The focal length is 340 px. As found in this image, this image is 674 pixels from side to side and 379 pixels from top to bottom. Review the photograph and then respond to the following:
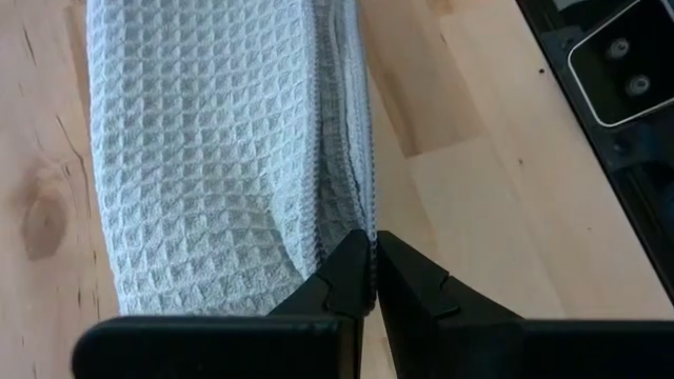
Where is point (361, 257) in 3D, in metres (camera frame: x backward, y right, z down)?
(-0.084, 0.005, 0.016)

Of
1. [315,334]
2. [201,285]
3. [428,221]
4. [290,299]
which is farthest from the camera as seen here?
[428,221]

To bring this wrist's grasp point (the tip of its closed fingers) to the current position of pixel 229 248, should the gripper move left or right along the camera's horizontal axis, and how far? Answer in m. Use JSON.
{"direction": "left", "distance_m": 0.049}

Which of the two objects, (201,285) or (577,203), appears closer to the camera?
(201,285)

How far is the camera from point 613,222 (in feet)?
0.555

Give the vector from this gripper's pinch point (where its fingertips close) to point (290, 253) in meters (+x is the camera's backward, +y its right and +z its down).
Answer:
(-0.014, -0.028, 0.002)

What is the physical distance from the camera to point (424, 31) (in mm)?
184

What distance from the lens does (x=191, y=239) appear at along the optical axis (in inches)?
4.73

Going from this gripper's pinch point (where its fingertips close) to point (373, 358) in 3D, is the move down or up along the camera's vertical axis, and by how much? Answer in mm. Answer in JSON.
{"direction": "down", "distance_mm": 51}

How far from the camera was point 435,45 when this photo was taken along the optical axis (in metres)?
0.183

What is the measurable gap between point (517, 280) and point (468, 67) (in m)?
0.112

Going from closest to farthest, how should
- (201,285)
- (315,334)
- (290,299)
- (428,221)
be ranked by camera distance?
1. (315,334)
2. (290,299)
3. (201,285)
4. (428,221)

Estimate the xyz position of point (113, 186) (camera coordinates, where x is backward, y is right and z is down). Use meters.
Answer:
(-0.124, -0.083, -0.002)

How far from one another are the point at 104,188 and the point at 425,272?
0.384 ft

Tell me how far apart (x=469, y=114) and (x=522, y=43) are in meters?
0.057

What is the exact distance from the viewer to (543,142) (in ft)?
0.578

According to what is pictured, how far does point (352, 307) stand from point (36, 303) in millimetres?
143

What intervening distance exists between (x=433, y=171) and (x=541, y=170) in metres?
0.058

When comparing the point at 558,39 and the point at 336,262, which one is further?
the point at 558,39

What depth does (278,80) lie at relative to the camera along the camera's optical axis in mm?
139

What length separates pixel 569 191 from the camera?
171mm

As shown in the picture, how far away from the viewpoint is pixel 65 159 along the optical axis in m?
0.146

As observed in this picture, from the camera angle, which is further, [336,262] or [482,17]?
[482,17]

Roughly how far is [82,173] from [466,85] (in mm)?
187

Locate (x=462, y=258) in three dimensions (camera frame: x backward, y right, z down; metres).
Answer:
(-0.159, 0.057, 0.030)

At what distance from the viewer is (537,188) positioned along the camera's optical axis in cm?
17.1

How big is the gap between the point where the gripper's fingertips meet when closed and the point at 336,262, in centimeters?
3.1
